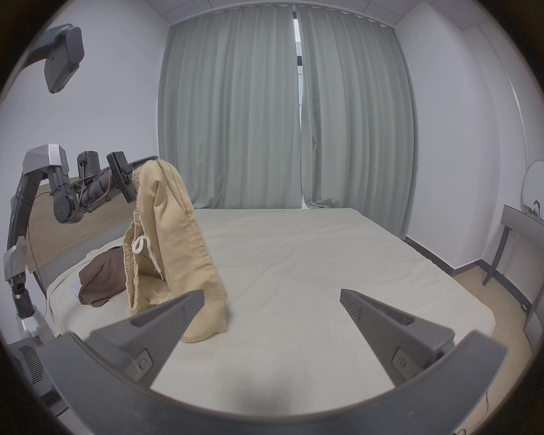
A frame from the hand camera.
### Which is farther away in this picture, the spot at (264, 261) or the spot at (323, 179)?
The spot at (323, 179).

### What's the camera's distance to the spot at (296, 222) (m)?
1.059 metres.

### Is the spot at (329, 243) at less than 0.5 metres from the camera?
No.

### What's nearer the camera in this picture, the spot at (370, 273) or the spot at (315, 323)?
The spot at (315, 323).

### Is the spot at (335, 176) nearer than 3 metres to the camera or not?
Yes.

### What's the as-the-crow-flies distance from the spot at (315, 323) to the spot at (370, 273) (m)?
0.319 metres.

